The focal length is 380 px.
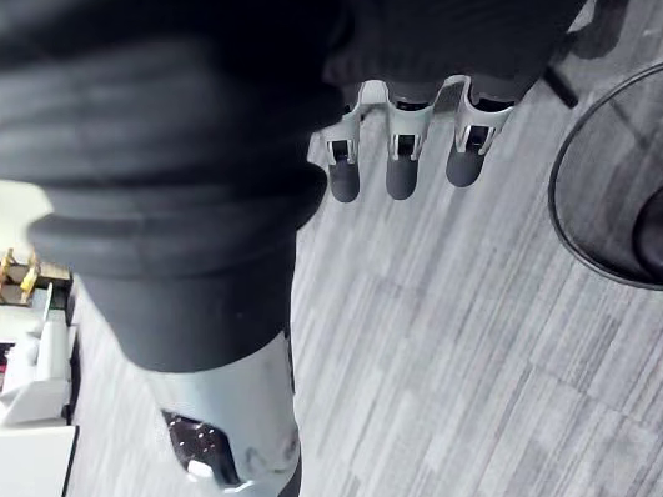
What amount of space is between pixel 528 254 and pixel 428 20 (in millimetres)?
686

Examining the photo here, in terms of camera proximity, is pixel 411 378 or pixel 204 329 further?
pixel 411 378

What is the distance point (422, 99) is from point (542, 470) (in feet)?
2.167

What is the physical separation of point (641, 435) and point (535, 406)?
14.1 cm

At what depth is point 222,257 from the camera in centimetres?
5.5

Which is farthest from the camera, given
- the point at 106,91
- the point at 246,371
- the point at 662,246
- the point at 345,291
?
the point at 345,291

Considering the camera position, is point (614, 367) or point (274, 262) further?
point (614, 367)

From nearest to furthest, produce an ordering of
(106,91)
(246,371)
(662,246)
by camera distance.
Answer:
(106,91) < (246,371) < (662,246)

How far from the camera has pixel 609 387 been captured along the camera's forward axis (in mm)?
525

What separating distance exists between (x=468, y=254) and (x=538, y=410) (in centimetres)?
31.3

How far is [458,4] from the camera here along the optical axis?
0.221ft

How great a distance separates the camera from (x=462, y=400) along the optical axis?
69.1 cm

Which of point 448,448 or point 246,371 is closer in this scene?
point 246,371

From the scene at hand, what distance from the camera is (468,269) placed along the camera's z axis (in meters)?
0.755

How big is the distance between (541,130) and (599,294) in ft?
1.060

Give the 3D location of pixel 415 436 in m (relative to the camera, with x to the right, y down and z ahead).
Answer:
(0.174, 0.390, 0.753)

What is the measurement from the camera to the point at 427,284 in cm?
82.7

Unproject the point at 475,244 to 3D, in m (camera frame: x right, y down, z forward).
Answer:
(0.292, -0.009, 0.759)

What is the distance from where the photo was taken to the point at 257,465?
0.072 metres

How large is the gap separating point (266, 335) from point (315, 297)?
111.6cm

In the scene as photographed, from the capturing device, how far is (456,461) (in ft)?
2.195

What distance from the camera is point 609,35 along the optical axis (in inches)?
25.46

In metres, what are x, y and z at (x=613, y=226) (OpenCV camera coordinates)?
(0.436, -0.034, 0.572)
